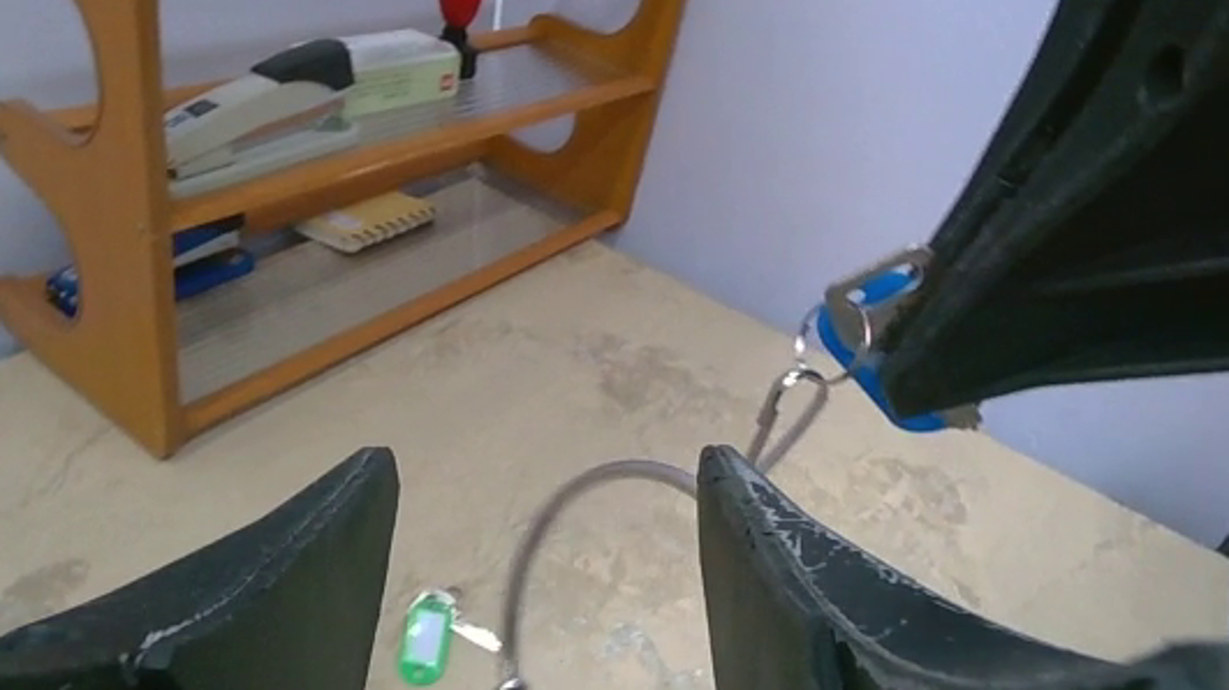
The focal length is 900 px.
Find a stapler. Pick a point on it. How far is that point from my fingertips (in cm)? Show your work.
Where the fingertips would meet: pixel (545, 467), depth ≈ 14.8 cm
Stapler: pixel (276, 116), depth ≈ 51.8 cm
Ahead = object depth − fingertip depth = 51.8 − 14.8 = 37.0 cm
Right of the fingertips ≈ -17.6 cm
Down from the fingertips ≈ -14.0 cm
Straight-line distance = √(ahead² + right² + down²) = √(37.0² + (-17.6)² + (-14.0)²) = 43.3 cm
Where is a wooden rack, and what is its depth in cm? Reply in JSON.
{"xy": [170, 366], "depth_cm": 48.6}
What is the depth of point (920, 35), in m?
0.661
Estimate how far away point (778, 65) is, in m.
0.734
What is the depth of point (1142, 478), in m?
0.675
